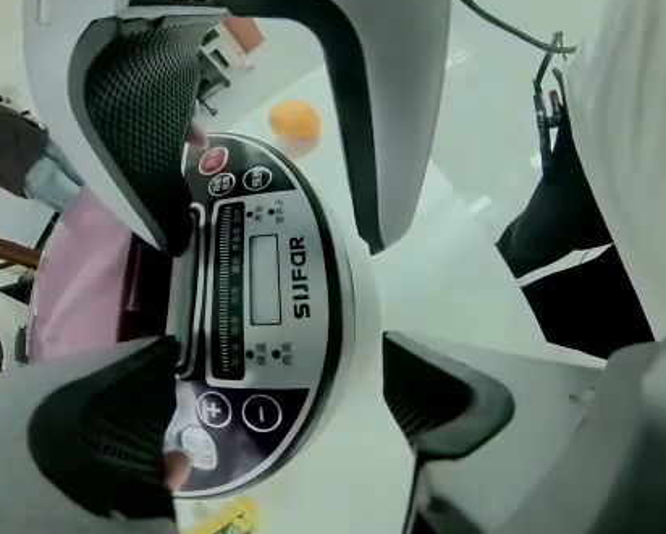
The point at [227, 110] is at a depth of 163.3 centimeters.
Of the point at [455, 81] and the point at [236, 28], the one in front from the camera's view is the point at [455, 81].
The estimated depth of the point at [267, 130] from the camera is 39.8 centimeters.
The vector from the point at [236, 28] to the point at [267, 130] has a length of 235.6 centimeters.
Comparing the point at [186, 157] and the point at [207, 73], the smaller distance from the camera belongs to the point at [186, 157].
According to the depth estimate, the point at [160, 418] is 7.0 centimeters from the camera.
